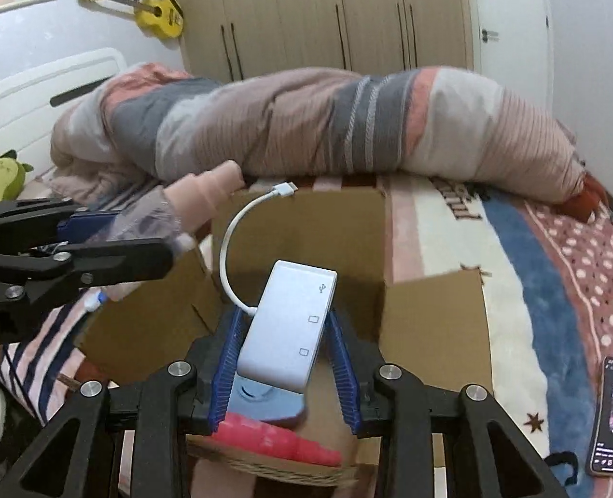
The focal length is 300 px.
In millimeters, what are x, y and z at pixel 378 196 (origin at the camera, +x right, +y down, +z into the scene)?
(55, -40, 221)

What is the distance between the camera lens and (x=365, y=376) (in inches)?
3.15

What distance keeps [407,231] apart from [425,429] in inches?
16.70

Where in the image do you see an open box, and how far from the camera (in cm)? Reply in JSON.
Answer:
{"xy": [430, 321], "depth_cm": 17.2}

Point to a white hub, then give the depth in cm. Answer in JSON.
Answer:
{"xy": [288, 325], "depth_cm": 11.0}

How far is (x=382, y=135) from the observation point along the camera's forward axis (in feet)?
1.672

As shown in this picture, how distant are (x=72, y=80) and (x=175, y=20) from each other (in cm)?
112.2

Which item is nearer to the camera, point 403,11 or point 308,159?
point 308,159

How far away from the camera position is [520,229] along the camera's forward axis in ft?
1.376

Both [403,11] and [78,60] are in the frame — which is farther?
[403,11]

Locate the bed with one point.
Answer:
[570,287]

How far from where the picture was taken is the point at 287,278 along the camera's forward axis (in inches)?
4.82

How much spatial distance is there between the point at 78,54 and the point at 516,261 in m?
1.892

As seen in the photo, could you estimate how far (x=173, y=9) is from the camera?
1.517 m

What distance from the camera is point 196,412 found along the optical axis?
2.55 inches

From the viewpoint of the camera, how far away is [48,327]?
355 millimetres

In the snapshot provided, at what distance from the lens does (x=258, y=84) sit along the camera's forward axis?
0.598 m

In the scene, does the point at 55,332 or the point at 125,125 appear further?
the point at 125,125

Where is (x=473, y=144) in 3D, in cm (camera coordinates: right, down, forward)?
(31.0, -18.6, 45.8)

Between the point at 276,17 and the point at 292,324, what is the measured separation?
2223 mm
